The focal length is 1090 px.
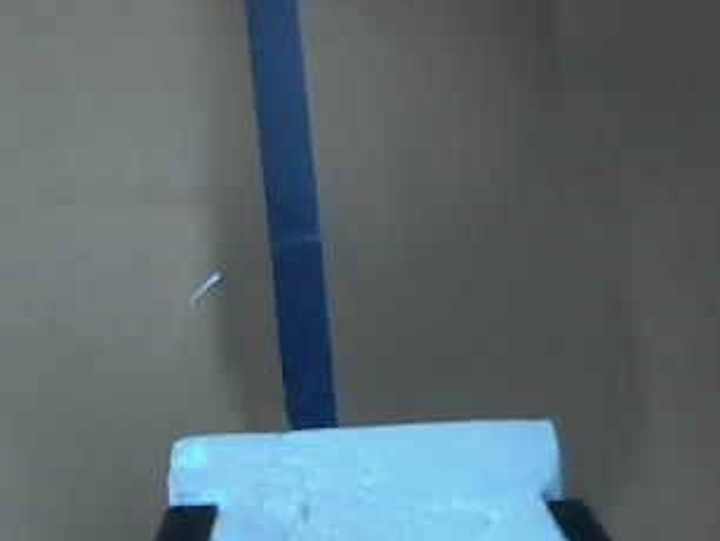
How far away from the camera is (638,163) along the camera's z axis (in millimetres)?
208

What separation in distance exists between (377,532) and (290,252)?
0.08m

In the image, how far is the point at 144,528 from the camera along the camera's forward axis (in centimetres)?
21.7

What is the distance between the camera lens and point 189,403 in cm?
21.3

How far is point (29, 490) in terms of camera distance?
0.705ft

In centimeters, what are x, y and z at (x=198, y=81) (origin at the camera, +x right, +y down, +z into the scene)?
(-3.0, -3.6, 20.2)

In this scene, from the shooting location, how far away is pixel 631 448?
0.715 feet

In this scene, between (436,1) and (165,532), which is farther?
(436,1)

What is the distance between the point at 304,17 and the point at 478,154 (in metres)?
0.04

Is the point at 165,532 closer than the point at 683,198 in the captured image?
Yes

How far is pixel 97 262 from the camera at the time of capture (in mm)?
207

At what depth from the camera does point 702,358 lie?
21.5 centimetres

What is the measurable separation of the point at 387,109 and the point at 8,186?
74 millimetres

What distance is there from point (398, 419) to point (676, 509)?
0.185 ft

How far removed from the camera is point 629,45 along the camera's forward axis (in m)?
0.20

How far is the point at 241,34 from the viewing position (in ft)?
0.66

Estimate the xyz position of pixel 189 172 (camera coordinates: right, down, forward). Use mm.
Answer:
(-32, -18, 205)

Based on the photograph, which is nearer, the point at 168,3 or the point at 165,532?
the point at 165,532

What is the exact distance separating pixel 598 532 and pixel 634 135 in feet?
0.28

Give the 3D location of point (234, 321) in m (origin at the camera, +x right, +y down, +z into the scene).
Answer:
(-0.024, 0.010, 0.210)

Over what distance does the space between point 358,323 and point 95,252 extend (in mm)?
52
